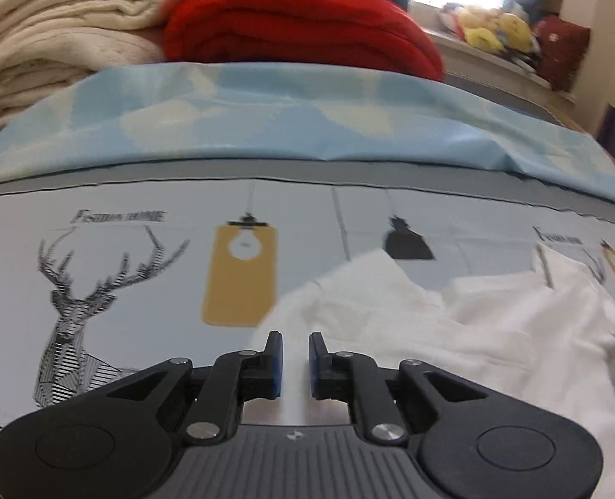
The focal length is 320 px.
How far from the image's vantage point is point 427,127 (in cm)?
47.3

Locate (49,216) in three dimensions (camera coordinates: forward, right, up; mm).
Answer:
(294, -322, 46)

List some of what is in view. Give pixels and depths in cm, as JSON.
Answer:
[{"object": "white garment", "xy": [454, 332], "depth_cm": 22.9}, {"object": "printed sheet", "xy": [137, 277], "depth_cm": 25.3}]

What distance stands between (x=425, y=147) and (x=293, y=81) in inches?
9.94

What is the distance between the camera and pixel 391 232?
1.074ft

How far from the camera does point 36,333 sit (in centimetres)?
19.6

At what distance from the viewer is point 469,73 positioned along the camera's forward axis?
3.119 feet

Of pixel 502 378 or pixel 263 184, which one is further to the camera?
pixel 263 184

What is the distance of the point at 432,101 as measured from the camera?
0.53m

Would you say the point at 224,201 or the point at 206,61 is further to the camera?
the point at 206,61

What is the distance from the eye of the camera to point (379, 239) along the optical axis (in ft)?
1.04

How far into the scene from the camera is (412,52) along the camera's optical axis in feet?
1.61

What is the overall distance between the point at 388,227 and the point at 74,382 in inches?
13.06

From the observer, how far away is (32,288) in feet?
0.74

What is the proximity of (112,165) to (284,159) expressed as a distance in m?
0.25

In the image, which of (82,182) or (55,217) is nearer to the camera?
(55,217)

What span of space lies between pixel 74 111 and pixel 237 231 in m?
0.44

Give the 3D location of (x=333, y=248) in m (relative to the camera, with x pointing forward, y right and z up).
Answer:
(0.302, 0.024, 0.001)
